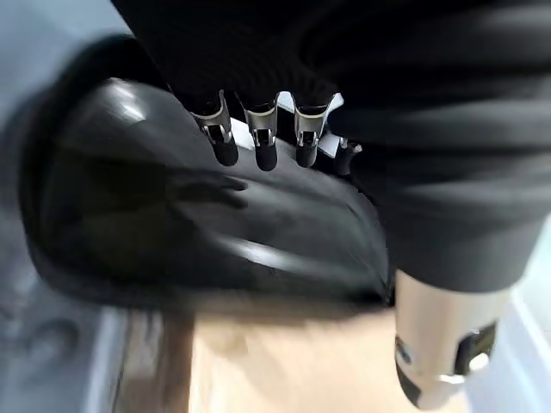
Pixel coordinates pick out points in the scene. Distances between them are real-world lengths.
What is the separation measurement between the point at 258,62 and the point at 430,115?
0.148 ft

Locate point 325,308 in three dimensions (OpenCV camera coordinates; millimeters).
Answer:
(34, 67, 210)

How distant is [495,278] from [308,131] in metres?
0.125

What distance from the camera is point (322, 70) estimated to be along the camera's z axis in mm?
63

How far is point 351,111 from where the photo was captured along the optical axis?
0.061 metres

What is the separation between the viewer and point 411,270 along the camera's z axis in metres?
0.067

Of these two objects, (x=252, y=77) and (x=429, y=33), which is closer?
(x=429, y=33)

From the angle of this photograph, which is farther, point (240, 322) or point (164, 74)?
point (240, 322)

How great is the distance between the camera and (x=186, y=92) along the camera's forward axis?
8.9 cm

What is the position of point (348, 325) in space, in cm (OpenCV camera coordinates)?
(5.3, 8.3, 21.5)

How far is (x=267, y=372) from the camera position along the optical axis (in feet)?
0.564

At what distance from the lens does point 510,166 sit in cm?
4.8

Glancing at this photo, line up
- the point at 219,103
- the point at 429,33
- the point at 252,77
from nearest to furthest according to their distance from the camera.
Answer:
the point at 429,33 < the point at 252,77 < the point at 219,103

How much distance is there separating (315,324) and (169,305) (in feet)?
0.343

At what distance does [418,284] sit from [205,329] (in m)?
0.137

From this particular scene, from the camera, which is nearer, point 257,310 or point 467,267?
point 467,267

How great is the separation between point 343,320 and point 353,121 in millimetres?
188

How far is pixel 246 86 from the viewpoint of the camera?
0.269 ft

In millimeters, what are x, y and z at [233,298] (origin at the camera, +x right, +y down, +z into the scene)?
(-32, 51, 180)

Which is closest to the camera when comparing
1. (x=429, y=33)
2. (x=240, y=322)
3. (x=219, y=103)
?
(x=429, y=33)

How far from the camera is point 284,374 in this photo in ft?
0.580

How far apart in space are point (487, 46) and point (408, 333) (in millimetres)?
68

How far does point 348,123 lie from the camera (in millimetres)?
63
